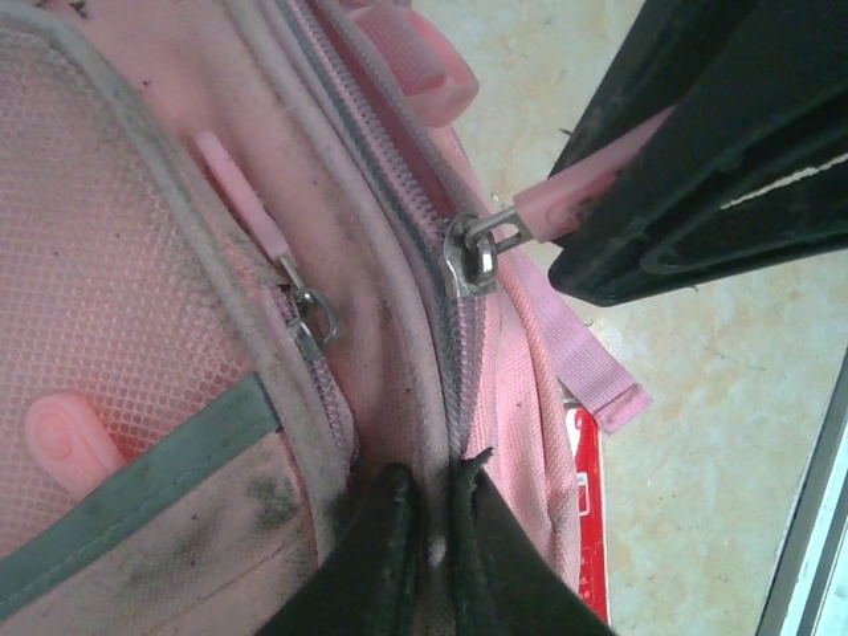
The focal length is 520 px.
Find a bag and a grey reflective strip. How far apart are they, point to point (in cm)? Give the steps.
Bag: pixel (255, 317), depth ~ 9.7 cm
Grey reflective strip: pixel (240, 418), depth ~ 9.6 cm
Gap in the image plane ~ 1.9 cm
Depth gap = 9.7 - 9.6 = 0.1 cm
Total distance = sqrt(gap in the image plane**2 + depth gap**2) = sqrt(1.9**2 + 0.1**2) = 1.9 cm
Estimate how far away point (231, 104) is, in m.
0.109
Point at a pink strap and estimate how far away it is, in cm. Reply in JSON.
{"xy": [590, 371], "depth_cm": 23.2}
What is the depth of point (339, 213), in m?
0.099
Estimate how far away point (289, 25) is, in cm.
10.2
